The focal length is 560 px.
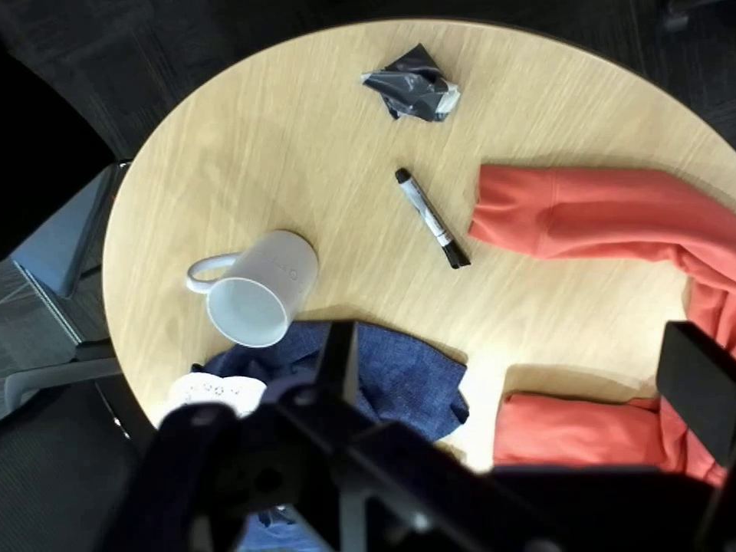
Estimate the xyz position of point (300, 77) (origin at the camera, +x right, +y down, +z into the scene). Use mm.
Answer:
(-68, -203, 581)

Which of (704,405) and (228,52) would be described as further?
(228,52)

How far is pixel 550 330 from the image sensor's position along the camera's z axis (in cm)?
67.0

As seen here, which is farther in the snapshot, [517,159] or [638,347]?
[638,347]

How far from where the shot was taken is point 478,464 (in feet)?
2.674

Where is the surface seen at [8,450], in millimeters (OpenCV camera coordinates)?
(-661, 322, 1079)

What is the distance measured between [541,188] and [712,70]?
2.940 feet

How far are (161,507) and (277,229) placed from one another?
1.969 ft

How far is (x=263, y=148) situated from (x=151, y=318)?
31.5 centimetres

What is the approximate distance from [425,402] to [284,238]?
0.296 metres

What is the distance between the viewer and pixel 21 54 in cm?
149.4

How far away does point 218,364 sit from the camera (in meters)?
0.742

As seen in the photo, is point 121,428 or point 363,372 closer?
point 363,372

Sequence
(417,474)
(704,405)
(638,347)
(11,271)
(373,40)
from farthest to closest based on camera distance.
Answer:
(11,271)
(638,347)
(373,40)
(704,405)
(417,474)

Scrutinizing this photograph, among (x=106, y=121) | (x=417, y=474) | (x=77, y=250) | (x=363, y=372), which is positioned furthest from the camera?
(x=106, y=121)

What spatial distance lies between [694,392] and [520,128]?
1.517ft

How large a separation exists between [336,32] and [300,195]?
0.179 meters

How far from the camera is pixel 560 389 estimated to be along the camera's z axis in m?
0.714

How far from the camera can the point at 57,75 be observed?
4.929 ft

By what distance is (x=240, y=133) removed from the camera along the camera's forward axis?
62.6cm

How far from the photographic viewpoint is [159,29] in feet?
4.537

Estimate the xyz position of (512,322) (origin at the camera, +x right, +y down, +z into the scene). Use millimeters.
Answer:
(176, 57, 676)

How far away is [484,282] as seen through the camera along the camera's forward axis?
65.5 cm
